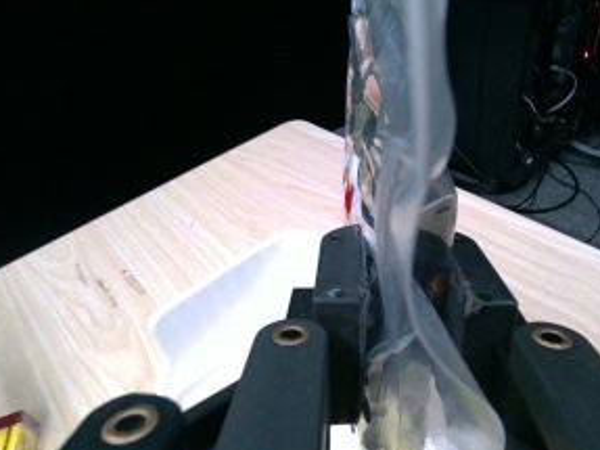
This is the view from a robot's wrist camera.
1. does the bag seen at (398, 137) sit closer to the lens than the point at (331, 176) does
Reply YES or NO.
YES.
2. Work out how far the point at (559, 252) is from the camera's viewpoint. Use cm.
38.1 cm.
3. Give the depth of the point at (502, 340) relative to the camera. Use cm.
7.3 cm.
4. If I'm looking through this camera, how far away is the point at (544, 65) in cm?
135.3 cm.
5. Please determine how far apart the point at (502, 340) and the bag seen at (398, 137) are. Use cm.
3.9 cm.
6. Do you think the point at (15, 423) or the point at (536, 95) is closer to the camera?
The point at (15, 423).
